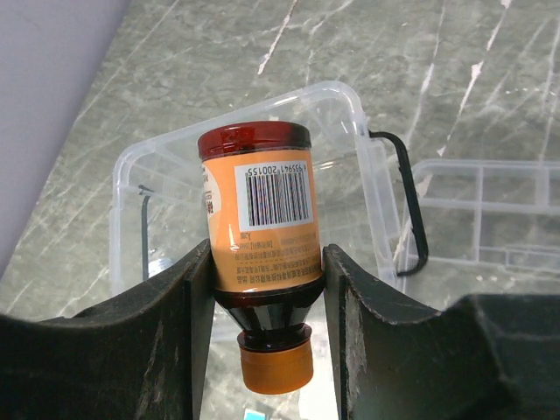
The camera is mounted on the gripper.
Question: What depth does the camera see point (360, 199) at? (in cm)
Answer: 33.7

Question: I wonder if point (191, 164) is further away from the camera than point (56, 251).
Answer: no

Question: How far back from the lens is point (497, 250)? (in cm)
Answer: 28.6

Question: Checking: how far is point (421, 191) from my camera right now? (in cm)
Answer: 31.8

